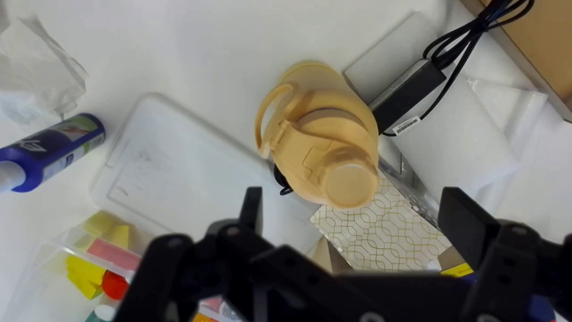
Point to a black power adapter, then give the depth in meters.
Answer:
(406, 96), 0.378 meters

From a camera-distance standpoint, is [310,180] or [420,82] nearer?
[310,180]

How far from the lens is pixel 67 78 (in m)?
0.432

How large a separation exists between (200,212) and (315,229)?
0.608ft

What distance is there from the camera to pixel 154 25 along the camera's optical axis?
1.362 feet

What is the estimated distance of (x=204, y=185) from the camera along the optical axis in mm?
499

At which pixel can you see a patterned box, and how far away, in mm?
(380, 233), 382 mm

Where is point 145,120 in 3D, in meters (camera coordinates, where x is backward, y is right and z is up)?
(-0.457, -0.199, 0.058)

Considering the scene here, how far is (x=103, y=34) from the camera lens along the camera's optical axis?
42.0 cm

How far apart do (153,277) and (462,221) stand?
0.120 m

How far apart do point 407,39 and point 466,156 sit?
0.555 ft

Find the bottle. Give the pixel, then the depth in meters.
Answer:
(321, 129), 0.223 meters

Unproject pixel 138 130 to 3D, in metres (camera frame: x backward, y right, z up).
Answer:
(-0.463, -0.212, 0.045)

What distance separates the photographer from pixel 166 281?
0.294ft

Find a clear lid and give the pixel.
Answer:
(197, 165)

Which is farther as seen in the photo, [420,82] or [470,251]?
[420,82]

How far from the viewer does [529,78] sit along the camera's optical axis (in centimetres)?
44.0

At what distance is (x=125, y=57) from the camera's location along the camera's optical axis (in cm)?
43.1

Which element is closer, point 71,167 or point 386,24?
point 386,24

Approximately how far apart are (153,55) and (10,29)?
16.9cm

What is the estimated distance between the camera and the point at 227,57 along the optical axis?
431mm
